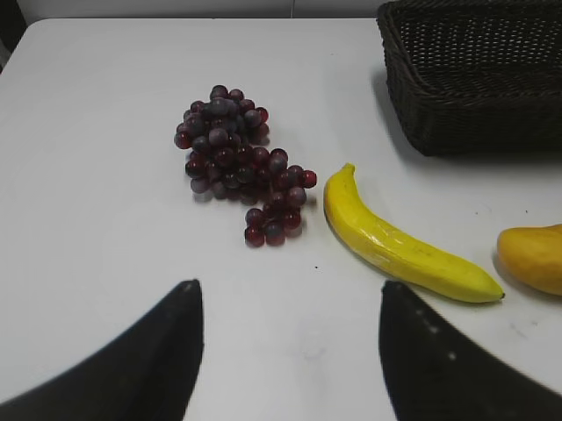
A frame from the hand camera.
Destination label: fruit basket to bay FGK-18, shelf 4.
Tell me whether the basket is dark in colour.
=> Yes, the basket is dark.
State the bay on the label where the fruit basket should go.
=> Bay FGK-18
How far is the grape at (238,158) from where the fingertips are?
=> Something like 29.8 centimetres.
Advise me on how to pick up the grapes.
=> Grip gently to avoid crushing them.
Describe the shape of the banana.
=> Long and slightly curved
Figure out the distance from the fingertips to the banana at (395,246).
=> It's 26.5 centimetres.
